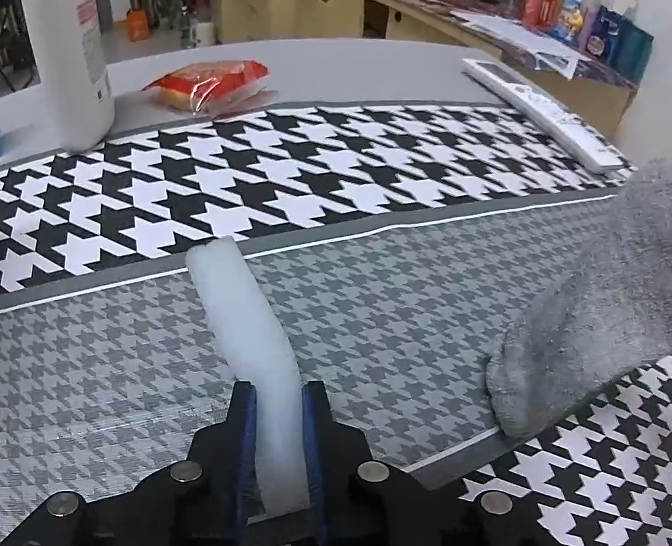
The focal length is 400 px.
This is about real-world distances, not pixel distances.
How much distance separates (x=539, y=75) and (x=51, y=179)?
0.651 m

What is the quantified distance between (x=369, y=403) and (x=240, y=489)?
70 millimetres

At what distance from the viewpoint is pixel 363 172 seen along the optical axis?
22.1cm

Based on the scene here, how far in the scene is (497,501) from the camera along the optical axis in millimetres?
68

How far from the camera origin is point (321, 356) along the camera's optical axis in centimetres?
14.5

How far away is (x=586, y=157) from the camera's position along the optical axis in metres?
0.273

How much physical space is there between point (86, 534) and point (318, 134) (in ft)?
0.778

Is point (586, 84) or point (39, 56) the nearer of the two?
point (39, 56)

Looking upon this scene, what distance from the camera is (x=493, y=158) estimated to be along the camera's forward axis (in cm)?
26.1

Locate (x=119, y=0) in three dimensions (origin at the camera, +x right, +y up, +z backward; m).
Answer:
(-1.708, 2.345, -2.473)

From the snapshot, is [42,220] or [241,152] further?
[241,152]

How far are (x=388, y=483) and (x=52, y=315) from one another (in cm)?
14.4

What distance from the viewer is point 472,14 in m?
0.677

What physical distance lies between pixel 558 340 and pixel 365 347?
0.231 ft

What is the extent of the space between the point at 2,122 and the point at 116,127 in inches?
5.05

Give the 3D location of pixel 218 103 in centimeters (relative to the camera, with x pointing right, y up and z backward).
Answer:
(-7.2, 11.0, -23.5)

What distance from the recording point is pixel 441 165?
0.789 feet

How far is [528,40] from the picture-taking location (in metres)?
0.606

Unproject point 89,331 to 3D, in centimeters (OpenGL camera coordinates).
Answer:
(-9.5, -2.3, -13.6)

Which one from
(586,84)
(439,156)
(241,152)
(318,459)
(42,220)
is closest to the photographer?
(318,459)

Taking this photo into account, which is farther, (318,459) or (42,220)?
(42,220)

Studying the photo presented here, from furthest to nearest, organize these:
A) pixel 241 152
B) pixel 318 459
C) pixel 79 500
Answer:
pixel 241 152 > pixel 318 459 > pixel 79 500

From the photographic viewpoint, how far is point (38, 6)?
131 millimetres
